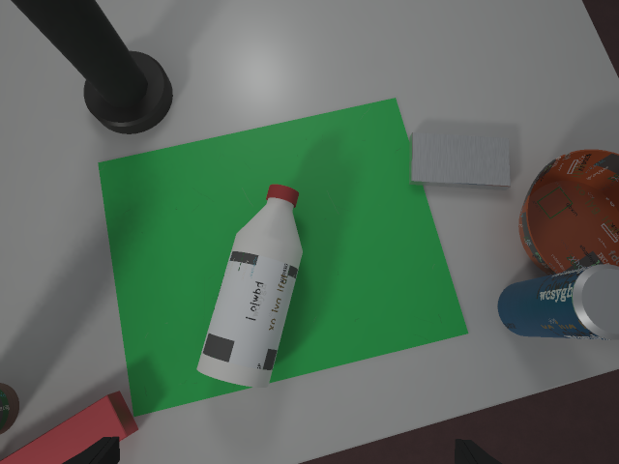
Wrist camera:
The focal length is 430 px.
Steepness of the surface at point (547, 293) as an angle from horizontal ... 90 deg
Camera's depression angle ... 78 deg
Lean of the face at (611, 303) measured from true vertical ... 90 deg
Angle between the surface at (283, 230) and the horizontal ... 40 deg
